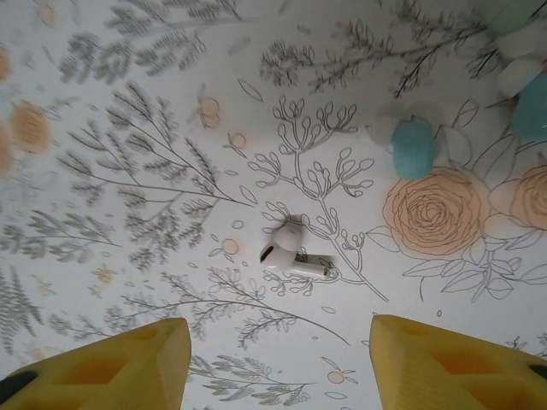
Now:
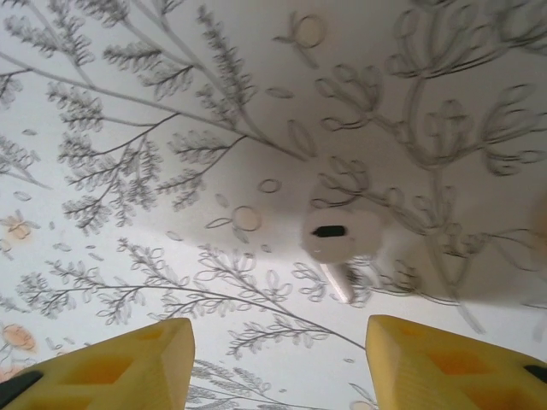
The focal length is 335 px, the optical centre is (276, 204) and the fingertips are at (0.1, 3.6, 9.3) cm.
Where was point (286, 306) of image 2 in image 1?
[265, 302]
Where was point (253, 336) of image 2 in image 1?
[251, 329]
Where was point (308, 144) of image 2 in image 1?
[252, 197]
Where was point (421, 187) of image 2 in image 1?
[317, 211]
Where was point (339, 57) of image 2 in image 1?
[255, 150]
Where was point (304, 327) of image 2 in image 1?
[280, 316]
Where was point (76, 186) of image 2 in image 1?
[135, 243]
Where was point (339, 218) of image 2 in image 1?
[280, 237]
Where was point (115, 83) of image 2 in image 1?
[150, 181]
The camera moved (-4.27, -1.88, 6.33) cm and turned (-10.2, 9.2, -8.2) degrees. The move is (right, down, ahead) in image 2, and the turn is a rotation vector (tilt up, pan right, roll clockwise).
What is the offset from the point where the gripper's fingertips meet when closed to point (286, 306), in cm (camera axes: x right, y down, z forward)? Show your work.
Same point in image 1: (265, 302)
Lens distortion: small
Corrected for the turn = (265, 302) rotated by (10.2, -9.2, 8.2) degrees = (202, 235)
Disparity in x = 202 - 286 = -84 px
Pixels from centre = 202 - 276 = -74 px
Depth = (focal length * move right - pixels from centre * move ahead) / disparity = (335 * (-4.27) - (-74) * 6.33) / (-84) = (-1430.45 - (-468.42)) / (-84) = -962.03 / (-84) = 11.5 cm
Right of the camera = (x - centre x) * depth / focal length = (286 - 276) * 11.5 / 335 = 0.3 cm
Down from the camera = (y - centre y) * depth / focal length = (306 - 204) * 11.5 / 335 = 3.5 cm
From the fingertips = (right, down, depth) - fingertips = (0.3, 3.5, 11.5) - (0.1, 3.6, 9.3) = (0.2, -0.1, 2.2) cm
Between the fingers? no
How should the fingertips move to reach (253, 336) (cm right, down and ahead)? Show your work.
Same point in image 1: (251, 329)
Lens distortion: small
Corrected for the turn = (251, 329) rotated by (10.2, -9.2, 8.2) degrees = (185, 259)
Disparity in y = 259 - 336 = -77 px
Pixels from centre = 259 - 204 = 55 px
Depth = (focal length * move down - pixels from centre * move ahead) / disparity = (335 * (-1.88) - 55 * 6.33) / (-77) = (-629.8 - 348.15) / (-77) = -977.95 / (-77) = 12.7 cm
Right of the camera = (x - centre x) * depth / focal length = (253 - 276) * 12.7 / 335 = -0.9 cm
Down from the camera = (y - centre y) * depth / focal length = (336 - 204) * 12.7 / 335 = 5.0 cm
From the fingertips = (right, down, depth) - fingertips = (-0.9, 5.0, 12.7) - (0.1, 3.6, 9.3) = (-1.0, 1.4, 3.4) cm
Between the fingers? no
